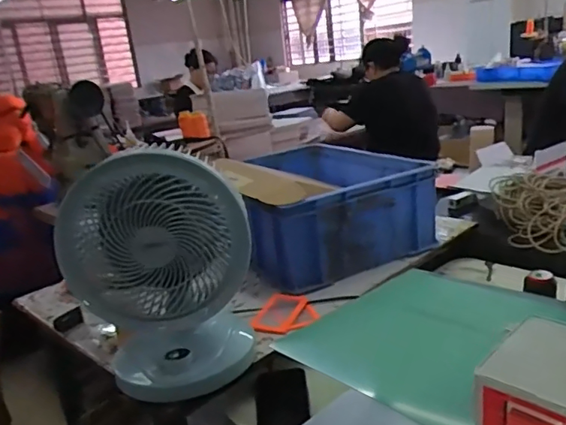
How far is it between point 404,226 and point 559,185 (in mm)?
388

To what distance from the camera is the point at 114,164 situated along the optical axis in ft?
2.00

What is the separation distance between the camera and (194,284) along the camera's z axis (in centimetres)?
65.5

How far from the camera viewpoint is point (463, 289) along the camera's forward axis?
2.490ft

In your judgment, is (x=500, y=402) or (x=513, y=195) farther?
(x=513, y=195)

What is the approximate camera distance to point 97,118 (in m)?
1.76

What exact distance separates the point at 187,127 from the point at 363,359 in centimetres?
111.8

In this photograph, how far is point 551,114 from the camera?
1832mm

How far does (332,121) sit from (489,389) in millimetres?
2153

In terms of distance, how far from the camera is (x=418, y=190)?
96.6 centimetres

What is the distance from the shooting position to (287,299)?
0.86m

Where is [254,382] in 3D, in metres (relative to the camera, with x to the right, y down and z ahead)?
(-0.043, 0.256, 0.793)

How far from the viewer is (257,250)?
96.3cm

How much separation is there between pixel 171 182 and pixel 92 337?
390 mm

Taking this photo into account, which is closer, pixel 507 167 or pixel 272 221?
pixel 272 221

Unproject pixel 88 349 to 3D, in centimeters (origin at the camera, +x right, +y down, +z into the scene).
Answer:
(-30.9, 21.8, 83.9)

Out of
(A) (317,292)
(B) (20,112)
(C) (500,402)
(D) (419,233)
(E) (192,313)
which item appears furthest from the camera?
(B) (20,112)

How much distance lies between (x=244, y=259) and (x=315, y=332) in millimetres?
171

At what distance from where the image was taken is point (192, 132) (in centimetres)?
164.8

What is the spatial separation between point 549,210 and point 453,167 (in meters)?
0.64

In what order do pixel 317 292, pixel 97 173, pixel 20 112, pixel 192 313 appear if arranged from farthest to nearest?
pixel 20 112 → pixel 317 292 → pixel 192 313 → pixel 97 173

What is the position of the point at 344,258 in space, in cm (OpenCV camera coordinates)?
(11.0, 8.2, 93.6)
